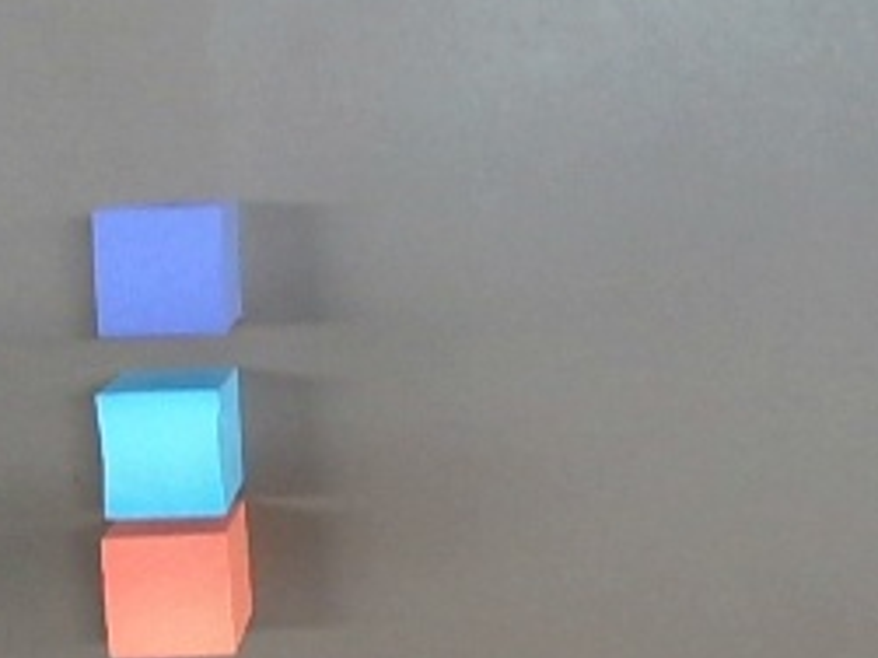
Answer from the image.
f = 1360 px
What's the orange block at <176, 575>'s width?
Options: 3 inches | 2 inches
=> 3 inches
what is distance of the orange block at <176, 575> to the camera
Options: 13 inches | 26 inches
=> 26 inches
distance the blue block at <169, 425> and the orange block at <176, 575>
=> 3 inches.
